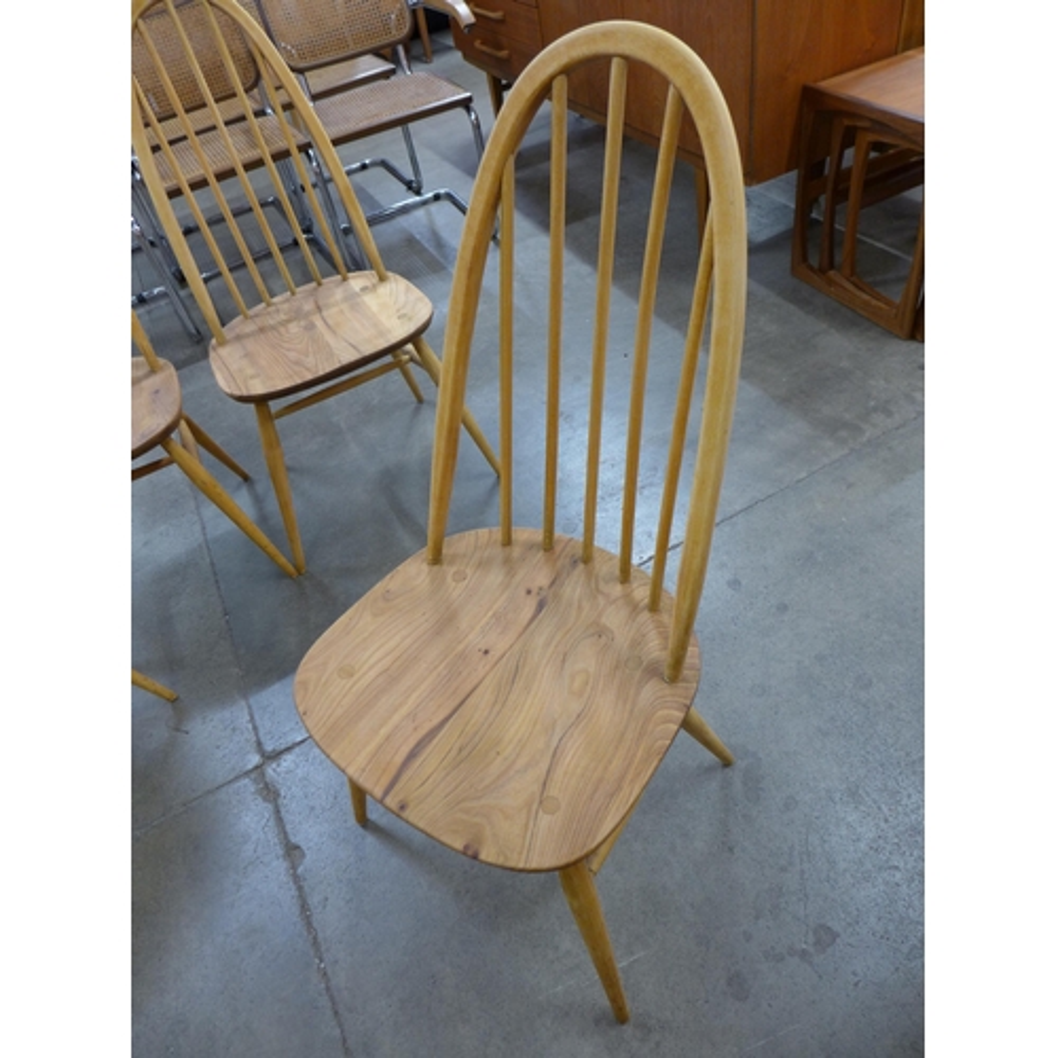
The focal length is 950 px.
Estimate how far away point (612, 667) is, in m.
0.94
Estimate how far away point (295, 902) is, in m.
1.22
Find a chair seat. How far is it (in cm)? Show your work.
Location: (502, 695)
Endpoints: (295, 690), (688, 703)
Size in the image = sqrt((688 - 295)**2 + (703 - 690)**2) = 393 px
Real size ~ 38.3 cm
Distance = focal length * real size / size in the image = 950 * 38.3 / 393 = 92.6 cm
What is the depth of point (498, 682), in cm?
94.2
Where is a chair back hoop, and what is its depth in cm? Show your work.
Location: (707, 282)
Endpoints: (612, 22), (669, 676)
Size in the image = sqrt((669 - 612)**2 + (676 - 22)**2) = 656 px
Real size ~ 53.5 cm
Distance = focal length * real size / size in the image = 950 * 53.5 / 656 = 77.5 cm
